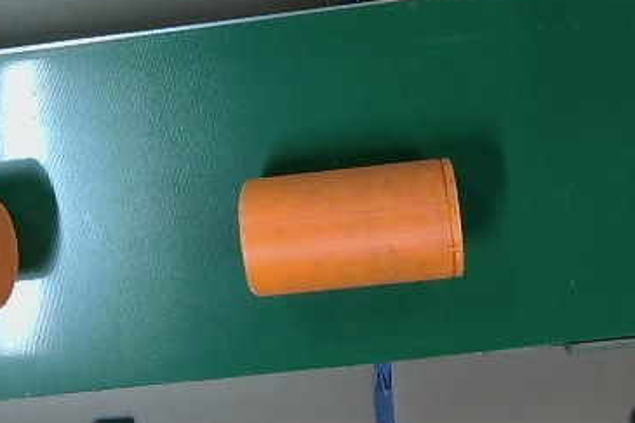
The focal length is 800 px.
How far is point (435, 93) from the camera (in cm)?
32.2
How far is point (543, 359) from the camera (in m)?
0.415
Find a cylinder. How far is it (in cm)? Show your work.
Location: (362, 227)
Edges: (240, 240), (460, 216)
Span in the image = √((460 − 240)² + (240 − 216)²) = 221 px
Real span ≈ 8.2 cm
Depth = focal length × real span / span in the image = 800 × 8.2 / 221 = 29.7 cm
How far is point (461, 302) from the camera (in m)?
0.337
